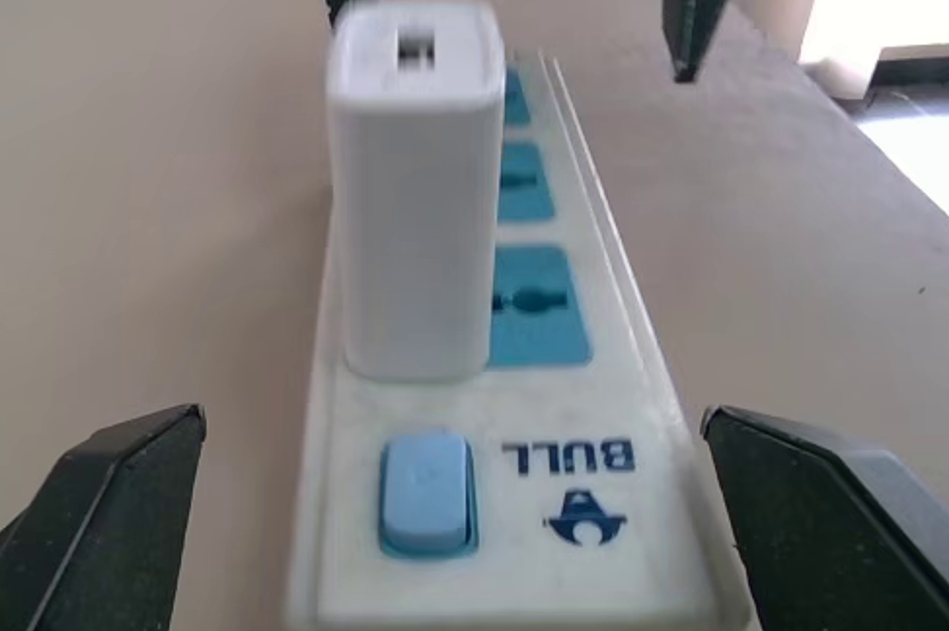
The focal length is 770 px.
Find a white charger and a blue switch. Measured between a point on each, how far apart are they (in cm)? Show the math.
White charger: pixel (416, 69), depth ≈ 10.0 cm
Blue switch: pixel (425, 468), depth ≈ 10.6 cm
Gap across the image ≈ 5.3 cm
Depth gap = 10.6 - 10.0 = 0.6 cm
Straight-line distance = √(gap across the image² + depth gap²) = √(5.3² + 0.6²) = 5.3 cm
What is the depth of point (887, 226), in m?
0.202
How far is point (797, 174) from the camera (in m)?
0.221
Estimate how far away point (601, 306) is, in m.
0.134
